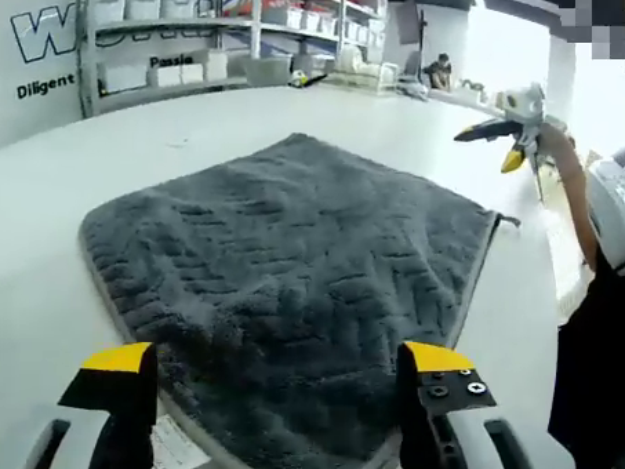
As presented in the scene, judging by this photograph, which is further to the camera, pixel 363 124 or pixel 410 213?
pixel 363 124

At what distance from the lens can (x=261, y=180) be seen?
32.6 cm

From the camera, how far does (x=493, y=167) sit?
1.761 feet

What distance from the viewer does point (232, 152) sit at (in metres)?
0.440

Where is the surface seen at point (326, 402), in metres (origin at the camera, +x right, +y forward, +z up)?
(0.009, 0.125, -0.081)

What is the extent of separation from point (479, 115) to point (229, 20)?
2.176 meters

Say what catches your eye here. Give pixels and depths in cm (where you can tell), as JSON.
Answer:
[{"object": "dark grey towel", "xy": [282, 275], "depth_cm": 19.3}, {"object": "white care label", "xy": [166, 450], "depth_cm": 9.6}, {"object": "white table", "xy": [7, 291]}]

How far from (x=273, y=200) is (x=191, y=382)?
0.644 ft

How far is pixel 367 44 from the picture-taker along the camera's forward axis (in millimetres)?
3952

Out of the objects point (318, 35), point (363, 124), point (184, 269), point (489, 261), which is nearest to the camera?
point (184, 269)

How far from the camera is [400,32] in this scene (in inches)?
80.06

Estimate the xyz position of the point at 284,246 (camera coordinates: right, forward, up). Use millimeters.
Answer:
(-22, 229, -9)

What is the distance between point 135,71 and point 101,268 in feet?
8.057

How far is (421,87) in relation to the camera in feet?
5.266

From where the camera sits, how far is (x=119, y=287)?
16.6 centimetres

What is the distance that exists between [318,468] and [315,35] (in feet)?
12.486

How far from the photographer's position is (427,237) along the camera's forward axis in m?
0.251

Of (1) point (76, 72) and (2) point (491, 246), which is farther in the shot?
(1) point (76, 72)
